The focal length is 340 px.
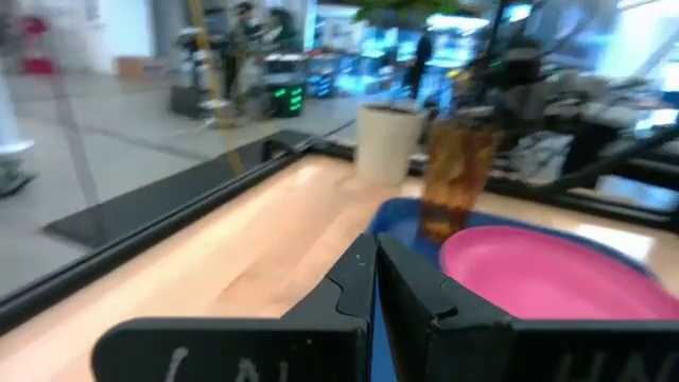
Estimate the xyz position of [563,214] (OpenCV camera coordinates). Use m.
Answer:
(0.409, 0.037, 0.629)

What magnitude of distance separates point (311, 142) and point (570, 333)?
2.632 ft

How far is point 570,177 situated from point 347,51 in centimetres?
493.0

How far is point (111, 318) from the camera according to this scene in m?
0.29

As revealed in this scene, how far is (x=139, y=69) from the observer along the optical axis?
5354 millimetres

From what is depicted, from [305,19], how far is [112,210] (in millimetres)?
4091

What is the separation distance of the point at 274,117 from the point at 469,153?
4905mm

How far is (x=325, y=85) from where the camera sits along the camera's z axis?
5433 millimetres

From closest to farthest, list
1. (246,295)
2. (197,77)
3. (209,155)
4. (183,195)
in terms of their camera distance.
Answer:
(246,295) < (183,195) < (209,155) < (197,77)

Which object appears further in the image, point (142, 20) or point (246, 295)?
point (142, 20)

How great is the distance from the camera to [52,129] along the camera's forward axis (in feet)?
11.11

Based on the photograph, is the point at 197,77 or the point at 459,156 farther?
the point at 197,77

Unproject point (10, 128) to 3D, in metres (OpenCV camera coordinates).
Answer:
(-2.531, -0.503, 2.592)

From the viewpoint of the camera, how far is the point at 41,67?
4.63m

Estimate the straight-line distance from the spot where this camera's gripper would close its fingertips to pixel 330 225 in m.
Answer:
0.39

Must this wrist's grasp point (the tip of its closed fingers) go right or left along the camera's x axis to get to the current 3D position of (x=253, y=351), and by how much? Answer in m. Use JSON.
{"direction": "left", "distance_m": 0.019}

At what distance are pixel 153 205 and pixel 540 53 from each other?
2330 mm

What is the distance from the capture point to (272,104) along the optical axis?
5.04m

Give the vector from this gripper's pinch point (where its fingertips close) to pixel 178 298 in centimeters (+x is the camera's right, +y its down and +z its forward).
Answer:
(-16.3, 7.8, 20.9)

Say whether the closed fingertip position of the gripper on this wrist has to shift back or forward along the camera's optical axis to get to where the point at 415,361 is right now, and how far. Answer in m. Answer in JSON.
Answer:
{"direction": "back", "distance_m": 0.042}

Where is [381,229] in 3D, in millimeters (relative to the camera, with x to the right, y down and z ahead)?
(55, 49, 486)

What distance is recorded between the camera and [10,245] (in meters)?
1.69

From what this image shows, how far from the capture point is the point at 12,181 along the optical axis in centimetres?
224.5

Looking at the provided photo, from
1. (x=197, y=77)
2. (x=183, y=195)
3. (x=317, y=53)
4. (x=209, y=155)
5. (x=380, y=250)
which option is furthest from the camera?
(x=317, y=53)

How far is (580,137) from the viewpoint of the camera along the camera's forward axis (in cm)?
89.9

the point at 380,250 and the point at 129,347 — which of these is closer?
the point at 129,347

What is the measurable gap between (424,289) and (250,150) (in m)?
3.67
